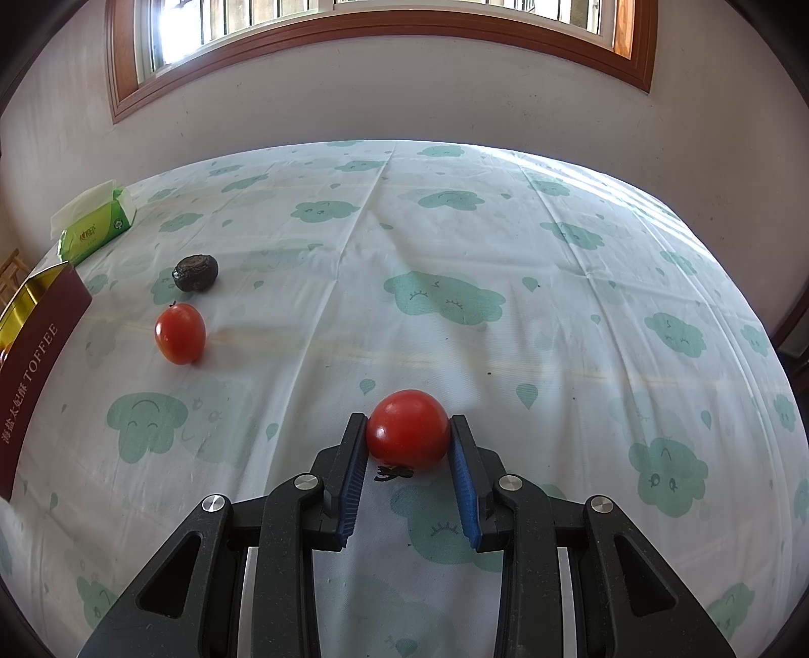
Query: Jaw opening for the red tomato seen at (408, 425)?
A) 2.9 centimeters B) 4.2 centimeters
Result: A)
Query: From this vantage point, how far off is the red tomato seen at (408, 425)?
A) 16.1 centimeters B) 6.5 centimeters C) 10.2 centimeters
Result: C)
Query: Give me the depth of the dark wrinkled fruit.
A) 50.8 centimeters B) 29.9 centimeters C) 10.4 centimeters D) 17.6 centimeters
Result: D)
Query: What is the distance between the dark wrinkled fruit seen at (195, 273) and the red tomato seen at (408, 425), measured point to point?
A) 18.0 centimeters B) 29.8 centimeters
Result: A)
